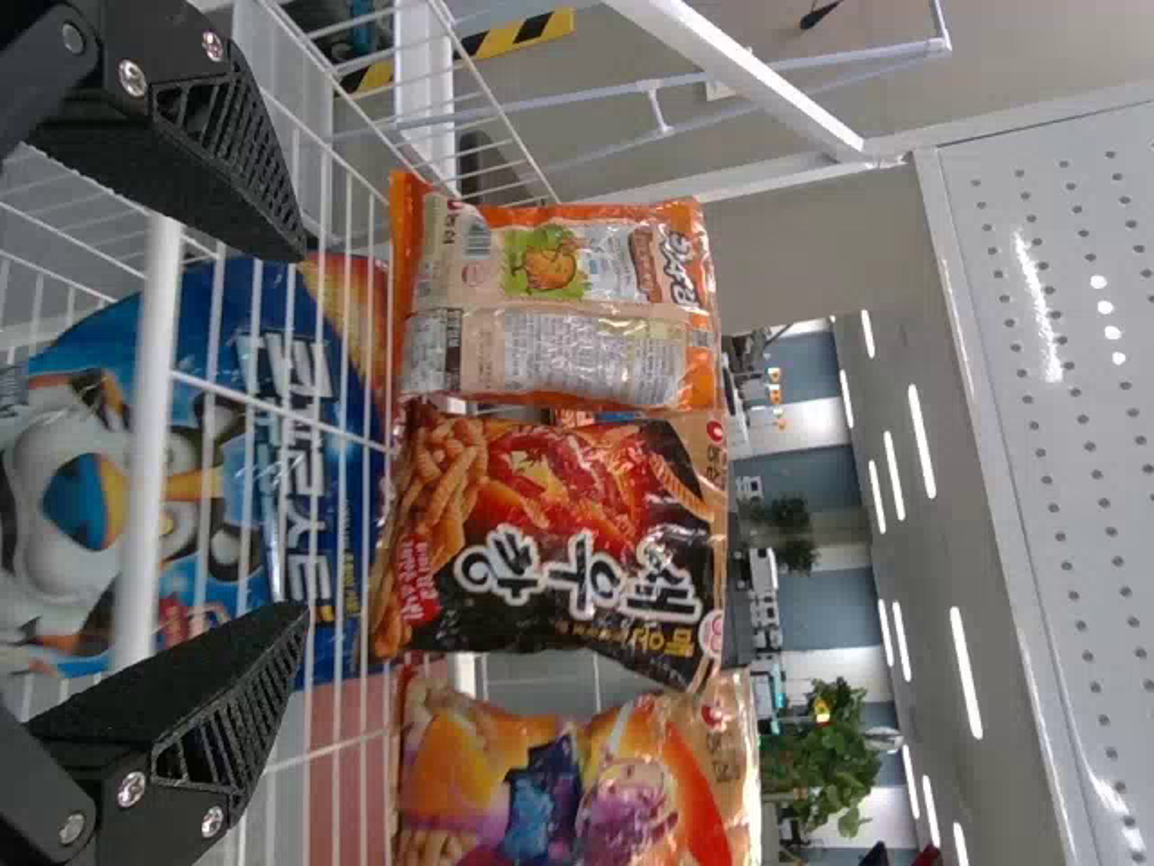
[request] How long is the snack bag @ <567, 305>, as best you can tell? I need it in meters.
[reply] My estimate is 0.208 metres.
